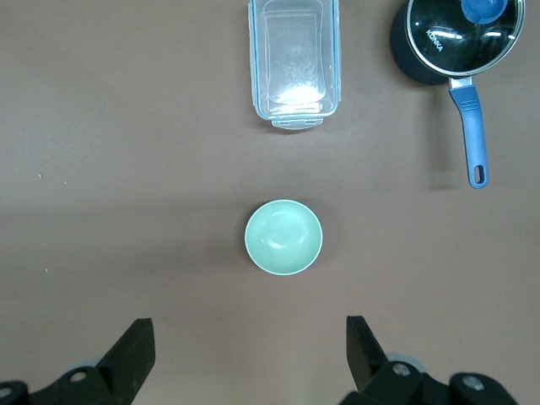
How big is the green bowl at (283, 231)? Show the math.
Real span ~ 13.8 cm
Edge pixels: (245, 237), (322, 237)
Apparent span = 322 - 245 = 77 px
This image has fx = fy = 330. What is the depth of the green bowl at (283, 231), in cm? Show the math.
Distance = focal length * real span / apparent span = 330 * 13.8 / 77 = 59.1 cm
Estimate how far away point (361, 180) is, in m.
0.598
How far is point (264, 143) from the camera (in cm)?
59.0
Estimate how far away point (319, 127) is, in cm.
58.5
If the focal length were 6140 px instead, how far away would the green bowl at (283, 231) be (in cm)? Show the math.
Distance = focal length * real span / apparent span = 6140 * 13.8 / 77 = 1100.4 cm
